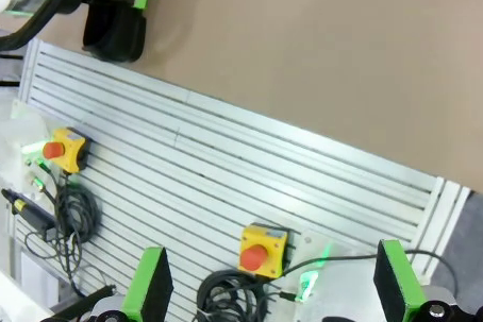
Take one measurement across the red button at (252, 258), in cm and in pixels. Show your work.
True span ≈ 4.5 cm
Opposite edges: (244, 267), (263, 248)
Span in the image = √((263 − 244)² + (267 − 248)²) = 27 px
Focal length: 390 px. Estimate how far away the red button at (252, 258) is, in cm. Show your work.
Depth = focal length × true span ÷ span in the image = 390 × 4.5 ÷ 27 = 65.0 cm
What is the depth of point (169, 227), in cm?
76.8
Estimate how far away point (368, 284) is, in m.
0.579
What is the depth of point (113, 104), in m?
0.785
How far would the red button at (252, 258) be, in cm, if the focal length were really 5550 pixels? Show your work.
Depth = focal length × true span ÷ span in the image = 5550 × 4.5 ÷ 27 = 925.0 cm
